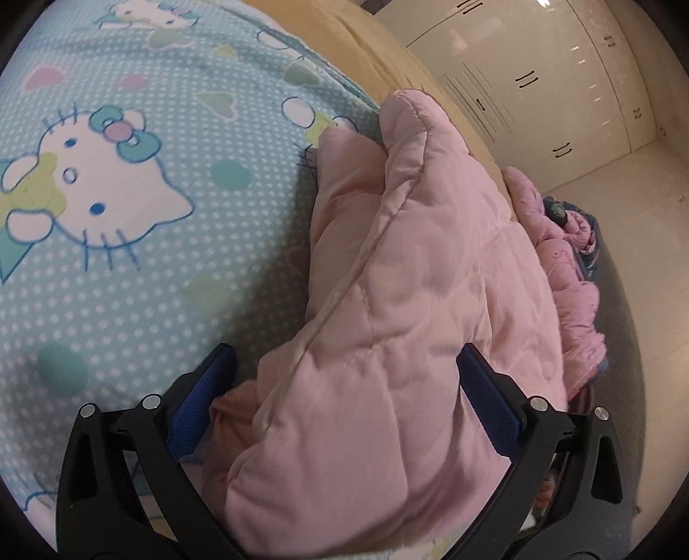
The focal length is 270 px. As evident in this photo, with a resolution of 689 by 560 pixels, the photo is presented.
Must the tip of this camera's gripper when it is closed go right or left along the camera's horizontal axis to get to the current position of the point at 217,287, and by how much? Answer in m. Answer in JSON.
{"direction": "left", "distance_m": 0.055}

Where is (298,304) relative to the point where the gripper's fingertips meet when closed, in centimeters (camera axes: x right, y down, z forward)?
(-2.3, -1.9, 0.4)

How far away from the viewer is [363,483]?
0.062 metres

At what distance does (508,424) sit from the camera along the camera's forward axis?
63mm

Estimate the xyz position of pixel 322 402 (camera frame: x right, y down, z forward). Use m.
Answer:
(-0.006, 0.038, 0.071)

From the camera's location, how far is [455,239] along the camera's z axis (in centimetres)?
10.3

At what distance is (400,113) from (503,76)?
2.447m

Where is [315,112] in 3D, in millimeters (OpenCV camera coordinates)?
(-24, -135, 190)

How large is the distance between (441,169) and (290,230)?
8.7 centimetres

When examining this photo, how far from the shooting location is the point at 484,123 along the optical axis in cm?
190.7

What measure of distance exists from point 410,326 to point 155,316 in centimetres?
9.5

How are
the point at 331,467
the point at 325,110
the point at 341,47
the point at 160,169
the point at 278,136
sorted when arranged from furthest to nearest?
the point at 341,47 → the point at 325,110 → the point at 278,136 → the point at 160,169 → the point at 331,467

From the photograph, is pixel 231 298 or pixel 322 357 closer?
pixel 322 357

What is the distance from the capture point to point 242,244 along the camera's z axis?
0.397 feet

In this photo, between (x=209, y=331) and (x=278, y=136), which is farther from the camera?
(x=278, y=136)

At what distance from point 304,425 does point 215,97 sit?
7.21 inches

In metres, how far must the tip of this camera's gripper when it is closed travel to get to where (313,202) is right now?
0.090

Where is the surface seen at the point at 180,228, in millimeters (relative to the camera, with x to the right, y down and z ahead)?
(-73, -20, 100)

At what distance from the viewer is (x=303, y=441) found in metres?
0.065

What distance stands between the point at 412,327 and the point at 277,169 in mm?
122

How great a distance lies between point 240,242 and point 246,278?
0.019 m

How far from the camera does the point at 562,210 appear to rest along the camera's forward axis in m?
1.084

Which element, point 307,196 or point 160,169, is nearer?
point 160,169

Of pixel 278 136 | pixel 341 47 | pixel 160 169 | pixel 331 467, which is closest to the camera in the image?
pixel 331 467

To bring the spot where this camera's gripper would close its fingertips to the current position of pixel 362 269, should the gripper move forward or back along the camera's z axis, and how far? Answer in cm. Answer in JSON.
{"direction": "back", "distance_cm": 4.0}

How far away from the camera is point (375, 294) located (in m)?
0.085

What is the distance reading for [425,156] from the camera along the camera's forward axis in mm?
120
